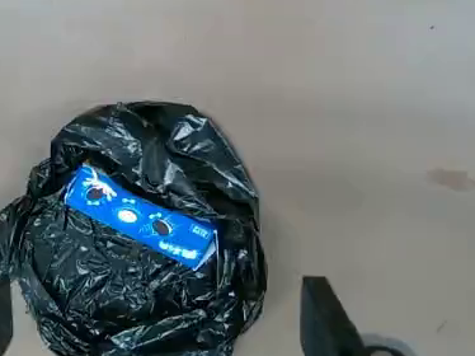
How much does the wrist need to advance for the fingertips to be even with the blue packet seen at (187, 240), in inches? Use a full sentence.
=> Looking down the gripper's axis, the fingertips are behind the blue packet seen at (187, 240) by 16.0 inches.
